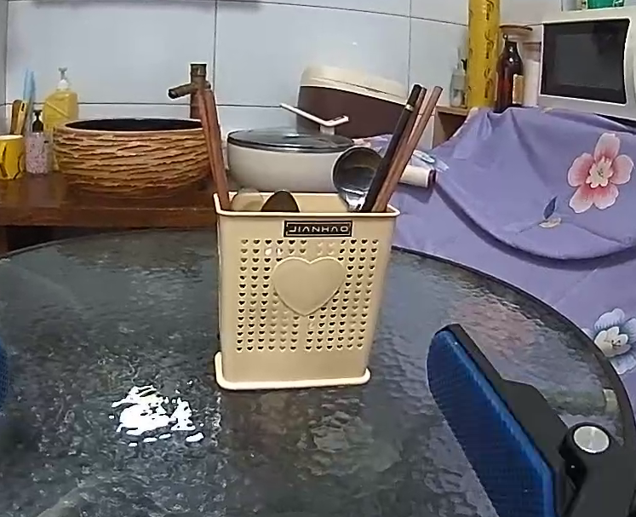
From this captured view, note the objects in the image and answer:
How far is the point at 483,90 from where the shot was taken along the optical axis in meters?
1.403

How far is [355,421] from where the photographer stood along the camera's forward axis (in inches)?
16.12

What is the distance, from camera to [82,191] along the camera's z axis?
1.044m

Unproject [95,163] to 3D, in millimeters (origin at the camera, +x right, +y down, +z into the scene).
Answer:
(-444, -187, 967)

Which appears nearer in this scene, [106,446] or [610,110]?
[106,446]

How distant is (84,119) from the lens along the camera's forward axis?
46.11 inches

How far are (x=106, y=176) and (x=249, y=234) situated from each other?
2.355 feet

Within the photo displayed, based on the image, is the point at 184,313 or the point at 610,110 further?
the point at 610,110

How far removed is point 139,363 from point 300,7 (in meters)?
1.231

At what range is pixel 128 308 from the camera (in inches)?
22.04

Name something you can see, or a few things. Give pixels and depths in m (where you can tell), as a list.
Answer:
- round glass table (136,504)
- purple floral cloth (604,206): 0.889 m
- microwave (621,61): 0.945 m
- metal spoon (355,172): 0.448 m
- cream perforated utensil holder (304,291): 0.412 m
- wooden side table (68,202): 0.967 m

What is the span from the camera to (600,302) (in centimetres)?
81.6

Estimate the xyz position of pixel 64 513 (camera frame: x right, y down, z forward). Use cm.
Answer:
(-14.7, 16.6, 27.1)

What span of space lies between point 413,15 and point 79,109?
1.040 m

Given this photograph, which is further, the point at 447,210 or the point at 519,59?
the point at 519,59

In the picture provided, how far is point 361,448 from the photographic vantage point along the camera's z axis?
1.233 ft

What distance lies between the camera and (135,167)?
97.8cm

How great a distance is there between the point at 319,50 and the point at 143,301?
1086 millimetres
